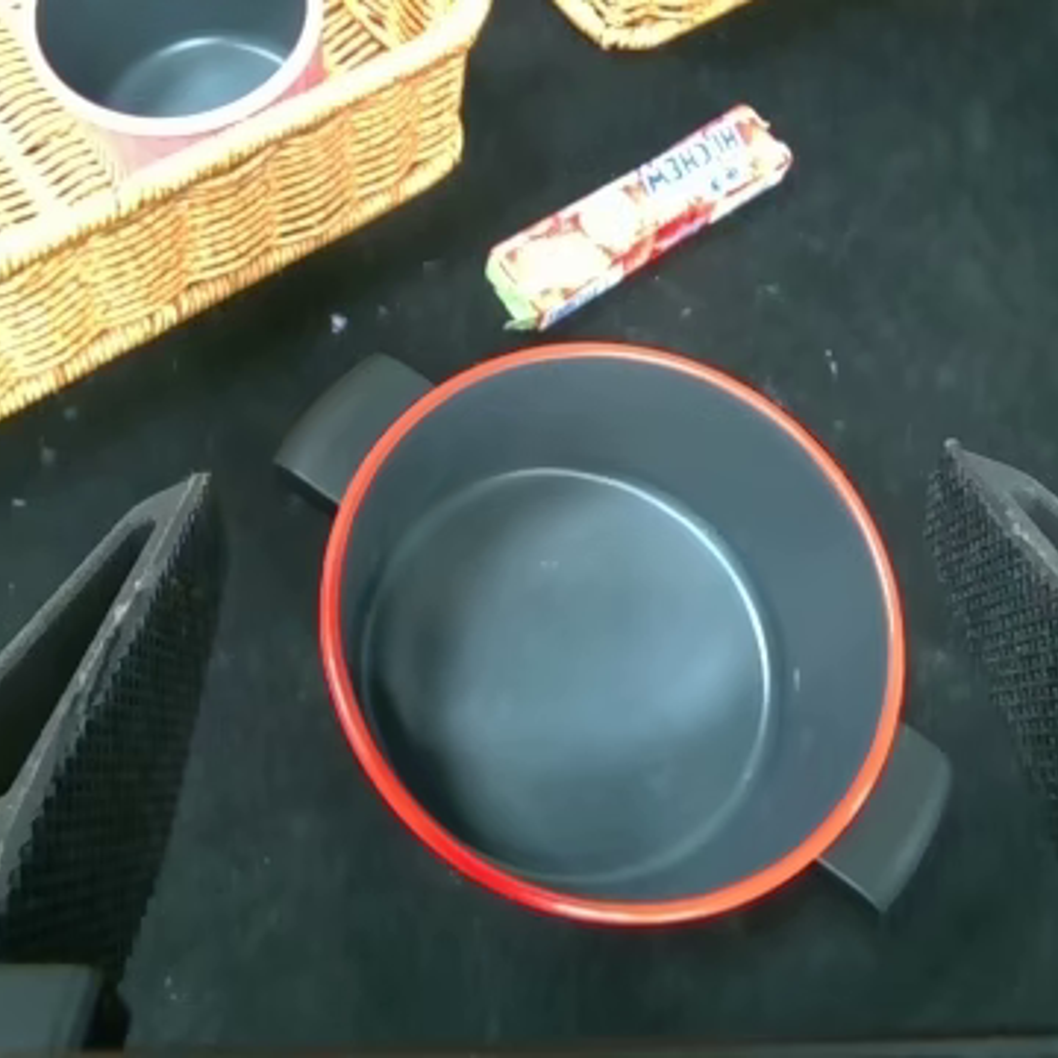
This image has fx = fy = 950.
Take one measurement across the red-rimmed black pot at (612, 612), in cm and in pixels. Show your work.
Actual span ~ 14.2 cm
Edges: (323, 657), (897, 609)
Apparent span = sqrt((897 - 323)**2 + (657 - 609)**2) = 576 px
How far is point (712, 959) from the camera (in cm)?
26.8
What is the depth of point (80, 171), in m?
0.326
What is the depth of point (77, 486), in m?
0.293
